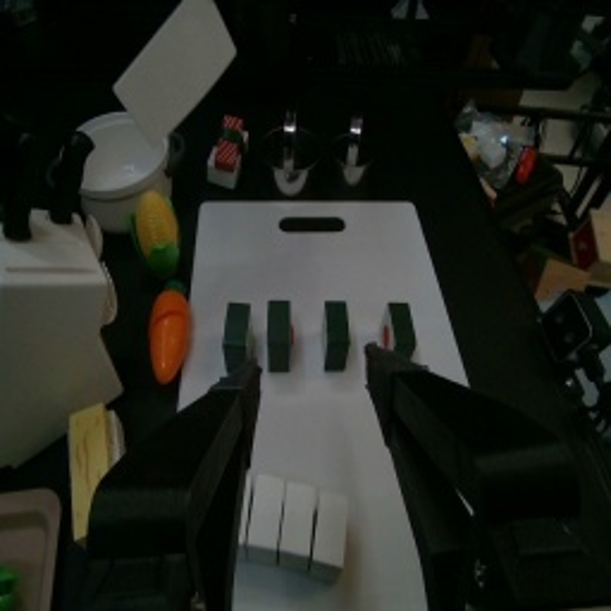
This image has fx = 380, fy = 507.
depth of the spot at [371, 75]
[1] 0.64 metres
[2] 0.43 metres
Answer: 1
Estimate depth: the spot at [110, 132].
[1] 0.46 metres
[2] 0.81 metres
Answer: 1
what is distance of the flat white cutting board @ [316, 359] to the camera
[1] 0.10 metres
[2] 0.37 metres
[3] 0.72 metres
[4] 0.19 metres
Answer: 2
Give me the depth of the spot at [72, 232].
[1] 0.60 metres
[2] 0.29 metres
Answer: 2
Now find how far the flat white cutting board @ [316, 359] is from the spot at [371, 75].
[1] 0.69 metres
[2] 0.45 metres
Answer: 2
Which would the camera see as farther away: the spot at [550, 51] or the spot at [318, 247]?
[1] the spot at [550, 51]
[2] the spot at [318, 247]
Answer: 1
